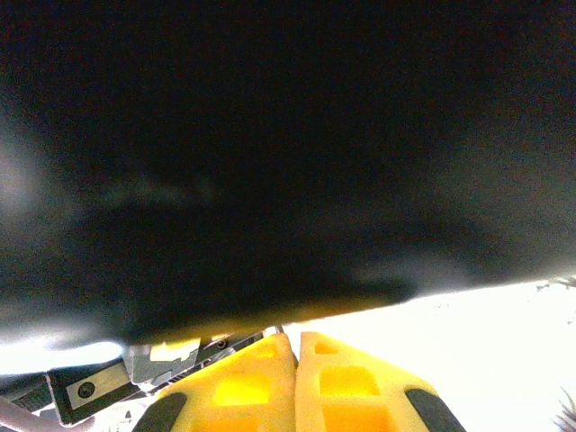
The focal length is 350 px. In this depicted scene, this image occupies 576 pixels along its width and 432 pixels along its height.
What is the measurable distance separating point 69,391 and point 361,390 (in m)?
0.125

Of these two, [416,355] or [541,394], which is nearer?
[541,394]

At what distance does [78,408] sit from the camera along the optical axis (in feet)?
0.447

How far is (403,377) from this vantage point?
0.218 ft

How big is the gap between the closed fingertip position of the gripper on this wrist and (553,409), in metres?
0.056

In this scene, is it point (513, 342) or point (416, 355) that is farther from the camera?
point (416, 355)

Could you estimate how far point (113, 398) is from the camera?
14.3 cm

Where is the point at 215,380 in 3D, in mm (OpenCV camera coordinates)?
(-14, 32, 67)

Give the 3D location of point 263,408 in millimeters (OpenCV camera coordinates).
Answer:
(-5, 32, 59)

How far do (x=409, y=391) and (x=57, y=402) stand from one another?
13.8 centimetres

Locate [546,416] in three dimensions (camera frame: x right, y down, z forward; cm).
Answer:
(4.1, 3.2, 5.5)

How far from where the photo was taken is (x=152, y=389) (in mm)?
135

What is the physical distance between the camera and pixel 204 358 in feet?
0.502

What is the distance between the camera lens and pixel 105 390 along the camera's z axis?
142 millimetres

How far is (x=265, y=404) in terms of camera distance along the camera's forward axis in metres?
0.060

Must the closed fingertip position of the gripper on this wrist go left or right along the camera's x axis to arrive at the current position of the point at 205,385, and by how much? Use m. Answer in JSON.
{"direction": "left", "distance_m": 0.017}

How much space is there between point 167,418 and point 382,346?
73mm

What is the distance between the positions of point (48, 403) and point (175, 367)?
0.384 ft

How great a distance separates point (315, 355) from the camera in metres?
0.075

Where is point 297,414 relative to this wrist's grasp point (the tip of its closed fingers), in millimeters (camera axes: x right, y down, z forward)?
(0, -3, -36)

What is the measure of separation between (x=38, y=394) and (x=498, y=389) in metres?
0.220

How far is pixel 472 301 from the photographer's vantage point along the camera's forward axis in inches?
2.70
